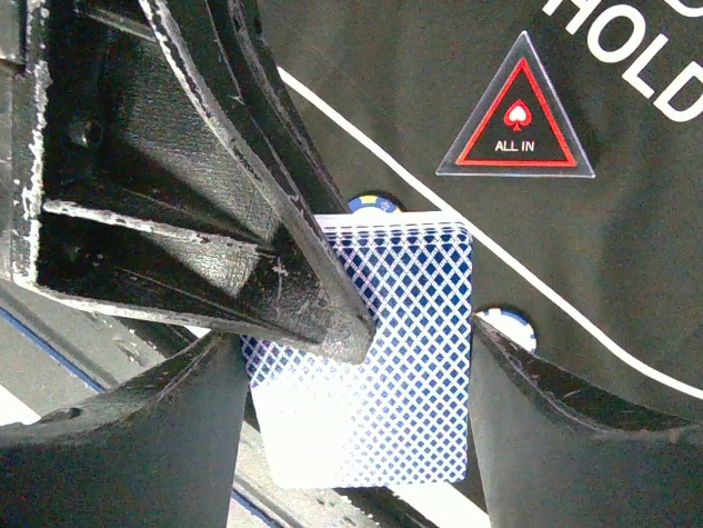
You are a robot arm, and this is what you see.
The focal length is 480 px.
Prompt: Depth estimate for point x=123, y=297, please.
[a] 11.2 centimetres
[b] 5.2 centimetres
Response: a

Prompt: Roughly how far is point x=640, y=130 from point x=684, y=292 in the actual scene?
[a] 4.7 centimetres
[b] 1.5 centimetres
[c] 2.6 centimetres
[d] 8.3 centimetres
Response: d

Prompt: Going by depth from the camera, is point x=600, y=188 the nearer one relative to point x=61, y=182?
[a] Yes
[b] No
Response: b

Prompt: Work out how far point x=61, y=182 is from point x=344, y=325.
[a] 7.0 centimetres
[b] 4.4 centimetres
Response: a

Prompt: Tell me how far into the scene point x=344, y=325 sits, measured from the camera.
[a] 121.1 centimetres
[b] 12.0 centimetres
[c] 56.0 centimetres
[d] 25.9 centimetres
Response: b

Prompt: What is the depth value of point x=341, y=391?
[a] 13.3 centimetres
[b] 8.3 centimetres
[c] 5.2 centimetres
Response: a

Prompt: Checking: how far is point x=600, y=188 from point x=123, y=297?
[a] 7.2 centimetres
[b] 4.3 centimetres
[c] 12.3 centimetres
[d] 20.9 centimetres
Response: d

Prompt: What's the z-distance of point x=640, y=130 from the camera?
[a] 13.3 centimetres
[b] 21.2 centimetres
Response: b

